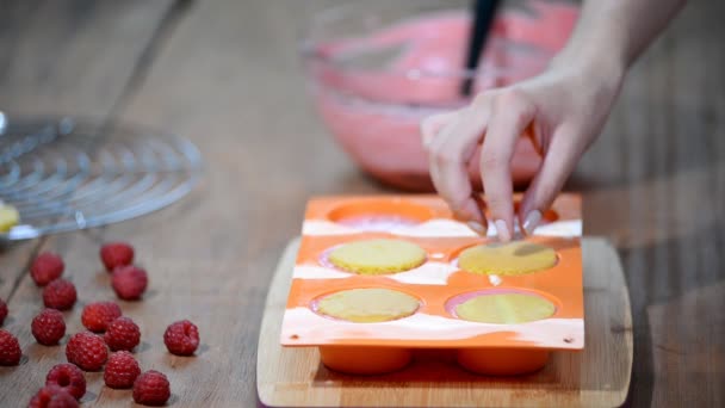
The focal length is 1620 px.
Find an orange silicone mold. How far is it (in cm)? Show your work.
Position in the image: (431, 288)
Edges: (292, 280), (581, 297)
Apparent size = √((581 - 292)² + (297 - 280)²) = 289 px
Real size ≈ 17.5 cm
Distance from the camera = focal length × real size / apparent size = 1620 × 17.5 / 289 = 98.1 cm
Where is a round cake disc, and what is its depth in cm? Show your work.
Position in the image: (367, 304)
Edges: (317, 306), (419, 304)
Apparent size = √((419 - 317)² + (306 - 304)²) = 102 px
Real size ≈ 6.0 cm
Distance from the camera = focal length × real size / apparent size = 1620 × 6.0 / 102 = 95.3 cm
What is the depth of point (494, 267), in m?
1.019
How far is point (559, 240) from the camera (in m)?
1.057
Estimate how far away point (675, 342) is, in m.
1.037
